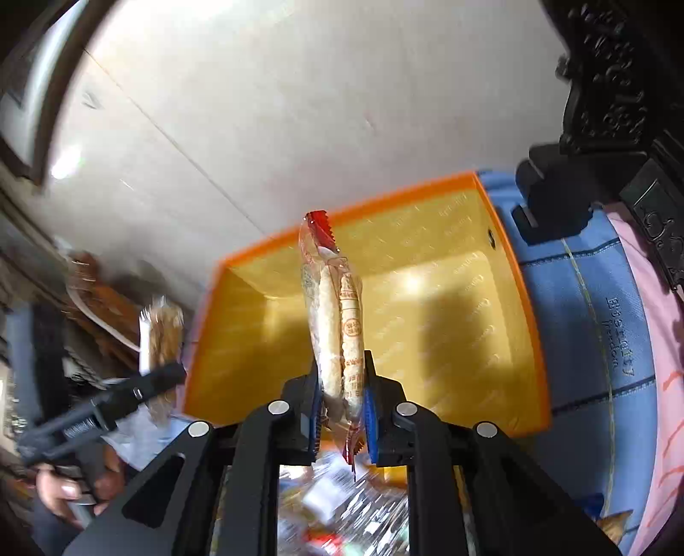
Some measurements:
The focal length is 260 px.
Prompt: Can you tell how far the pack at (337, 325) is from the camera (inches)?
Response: 4 in

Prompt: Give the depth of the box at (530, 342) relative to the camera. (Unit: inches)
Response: 5 in

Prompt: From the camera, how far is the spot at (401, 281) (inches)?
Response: 13 in

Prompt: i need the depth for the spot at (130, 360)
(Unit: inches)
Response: 28 in

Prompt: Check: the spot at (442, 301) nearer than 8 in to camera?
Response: no

